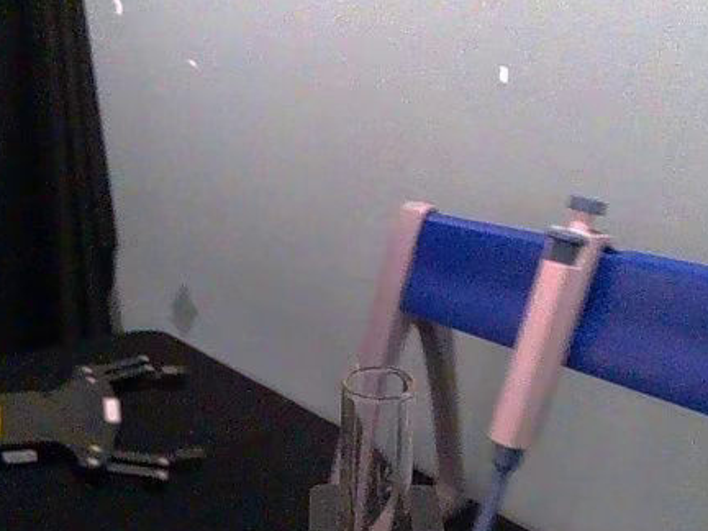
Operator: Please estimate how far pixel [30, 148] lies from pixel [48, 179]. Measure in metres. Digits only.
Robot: 0.051
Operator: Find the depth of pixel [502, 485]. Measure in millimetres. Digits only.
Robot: 352
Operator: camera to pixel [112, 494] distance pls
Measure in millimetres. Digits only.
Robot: 544
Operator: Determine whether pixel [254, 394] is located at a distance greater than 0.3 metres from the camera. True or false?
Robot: true
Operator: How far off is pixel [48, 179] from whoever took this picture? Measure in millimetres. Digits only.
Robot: 951
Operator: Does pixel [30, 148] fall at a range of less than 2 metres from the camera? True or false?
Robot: true
